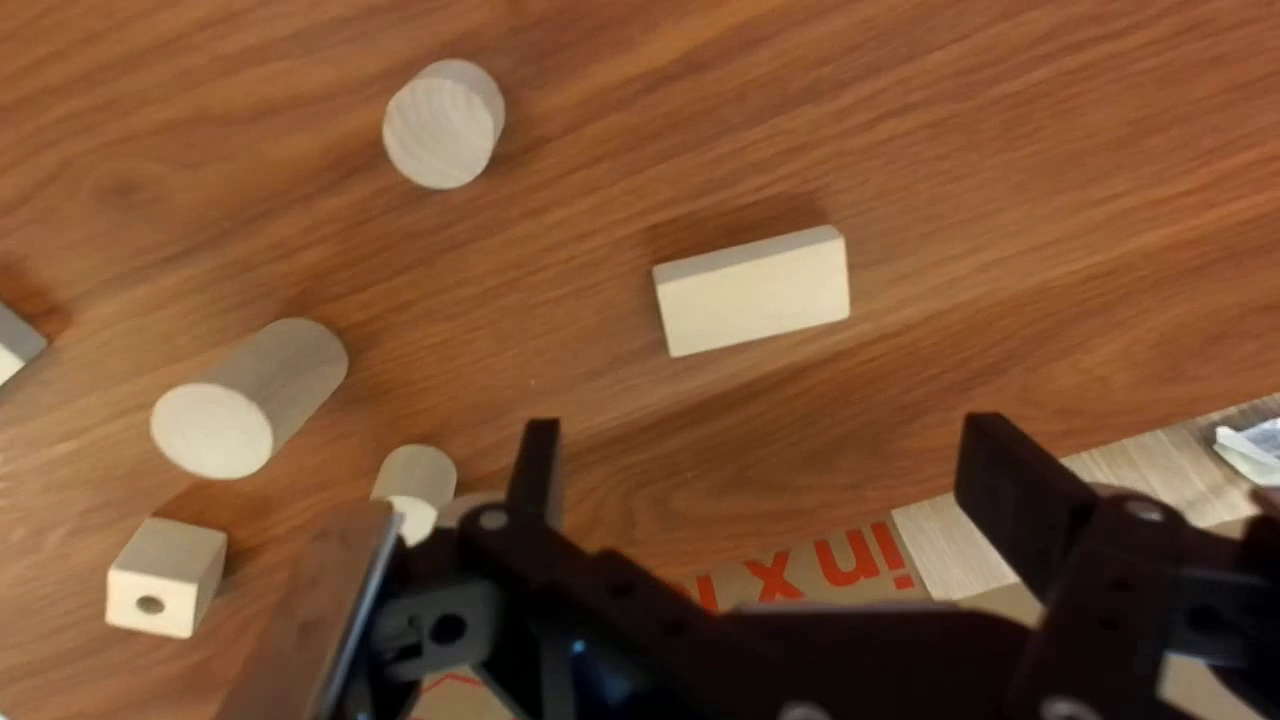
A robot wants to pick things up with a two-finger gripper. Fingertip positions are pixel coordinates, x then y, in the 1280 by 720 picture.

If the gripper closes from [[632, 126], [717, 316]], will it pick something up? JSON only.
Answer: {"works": false, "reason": "finger_hits_object"}

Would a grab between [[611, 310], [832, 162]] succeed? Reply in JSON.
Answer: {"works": false, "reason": "slips"}

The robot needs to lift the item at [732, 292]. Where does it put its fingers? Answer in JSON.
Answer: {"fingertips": [[734, 214], [758, 350]]}

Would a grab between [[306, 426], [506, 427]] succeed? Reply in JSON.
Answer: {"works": false, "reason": "finger_hits_object"}

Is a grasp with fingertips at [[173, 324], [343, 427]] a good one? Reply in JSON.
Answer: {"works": true}

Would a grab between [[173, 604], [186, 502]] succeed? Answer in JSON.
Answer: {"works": true}

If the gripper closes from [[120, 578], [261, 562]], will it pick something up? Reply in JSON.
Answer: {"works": true}

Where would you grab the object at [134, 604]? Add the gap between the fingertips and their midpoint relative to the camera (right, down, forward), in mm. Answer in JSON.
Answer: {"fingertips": [[111, 542], [252, 572]], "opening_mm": 53, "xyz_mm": [-183, 78, 294]}

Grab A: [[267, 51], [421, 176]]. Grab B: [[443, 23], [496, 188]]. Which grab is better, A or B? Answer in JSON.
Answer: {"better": "B", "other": "finger_hits_object"}

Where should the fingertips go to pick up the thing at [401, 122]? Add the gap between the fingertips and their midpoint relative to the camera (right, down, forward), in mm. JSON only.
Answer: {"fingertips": [[381, 47], [522, 174]], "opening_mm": 51, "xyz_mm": [-54, -72, 212]}

